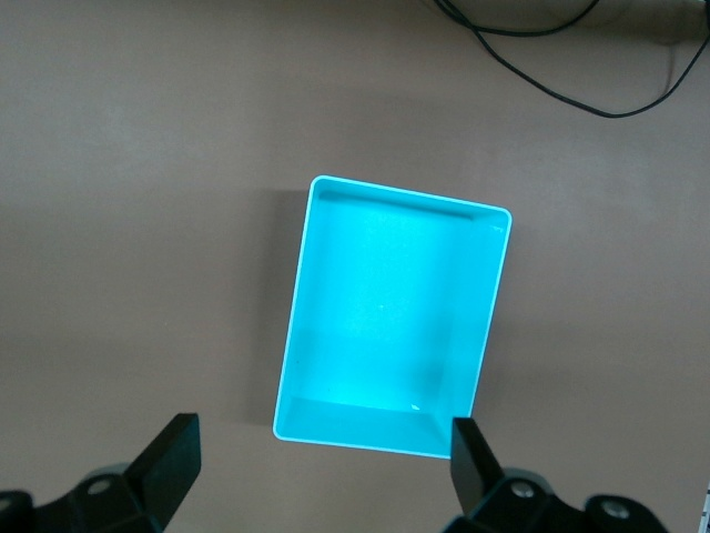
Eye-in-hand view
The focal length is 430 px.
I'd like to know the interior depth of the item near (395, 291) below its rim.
0.10m

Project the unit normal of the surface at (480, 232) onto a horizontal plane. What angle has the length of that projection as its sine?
83°

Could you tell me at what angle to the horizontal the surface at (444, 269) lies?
1°

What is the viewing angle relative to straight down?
8°

